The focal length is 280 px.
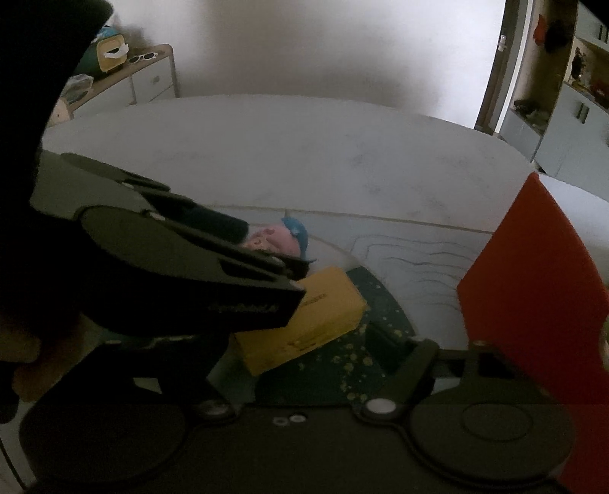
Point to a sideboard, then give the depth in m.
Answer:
(152, 80), 0.740 m

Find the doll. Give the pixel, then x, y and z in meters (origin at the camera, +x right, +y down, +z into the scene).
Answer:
(280, 238), at (-0.011, -0.013, 0.174)

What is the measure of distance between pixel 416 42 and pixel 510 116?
6.655 feet

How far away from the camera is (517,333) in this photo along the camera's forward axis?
0.111 meters

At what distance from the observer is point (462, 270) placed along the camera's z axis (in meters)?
0.201

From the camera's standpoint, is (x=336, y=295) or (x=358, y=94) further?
(x=358, y=94)

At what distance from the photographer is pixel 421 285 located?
0.192 metres

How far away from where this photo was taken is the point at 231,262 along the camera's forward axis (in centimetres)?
9.9

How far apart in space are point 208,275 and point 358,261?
5.57 inches

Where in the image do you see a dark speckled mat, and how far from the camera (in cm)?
(343, 369), 15.1 cm

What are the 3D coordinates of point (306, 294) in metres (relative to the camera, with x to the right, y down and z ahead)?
(0.004, 0.017, 0.134)

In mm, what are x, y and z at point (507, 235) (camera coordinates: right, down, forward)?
(118, -14, 128)

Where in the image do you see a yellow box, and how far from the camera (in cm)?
(305, 323), 12.8 cm

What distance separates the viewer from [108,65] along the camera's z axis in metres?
0.587

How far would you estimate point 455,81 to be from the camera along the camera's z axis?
32.23 inches

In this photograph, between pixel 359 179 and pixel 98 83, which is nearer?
pixel 359 179

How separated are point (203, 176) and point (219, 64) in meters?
0.910

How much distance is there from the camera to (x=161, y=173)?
0.272 m

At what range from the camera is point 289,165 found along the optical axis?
0.281 meters

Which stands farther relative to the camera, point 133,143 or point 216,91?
point 216,91

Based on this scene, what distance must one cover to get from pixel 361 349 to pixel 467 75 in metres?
1.174
